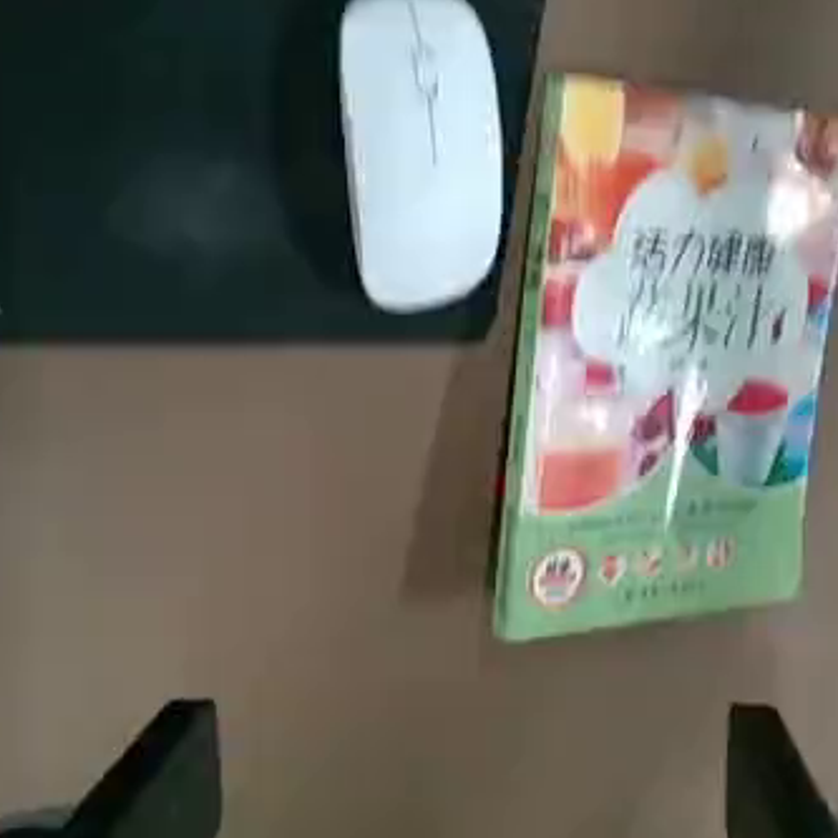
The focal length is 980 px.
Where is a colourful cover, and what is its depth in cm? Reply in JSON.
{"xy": [690, 217], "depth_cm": 42.8}
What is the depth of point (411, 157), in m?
0.338
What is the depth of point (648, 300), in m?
0.428
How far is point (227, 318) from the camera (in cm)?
34.7
